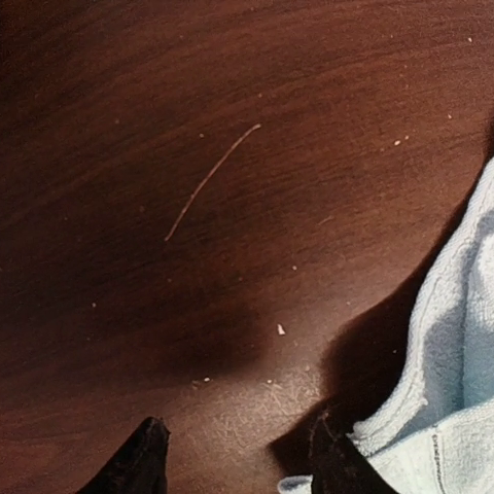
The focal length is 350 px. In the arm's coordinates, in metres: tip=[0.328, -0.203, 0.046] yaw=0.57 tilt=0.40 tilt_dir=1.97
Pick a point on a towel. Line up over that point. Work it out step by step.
Towel: at (464, 422)
Going straight down, the gripper lands at: (231, 389)
Offset right in the picture ≈ 0.083 m
Offset up in the picture ≈ -0.007 m
Picture right, in the arm's axes = (cos(yaw), sin(yaw)) = (cos(0.57), sin(0.57)) = (0.842, 0.540)
Picture up, in the arm's axes = (-sin(yaw), cos(yaw)) = (-0.540, 0.842)
Move = offset right × picture right + offset up × picture up = 0.083 × (0.842, 0.540) + (-0.007) × (-0.540, 0.842) = (0.074, 0.039) m
Target = tip + move = (0.328, -0.203) + (0.074, 0.039) = (0.402, -0.164) m
Length of the move = √(0.074² + 0.039²) = 0.084 m
Lined up before the move (within 0.02 m)? 0.084 ≥ 0.02, so no
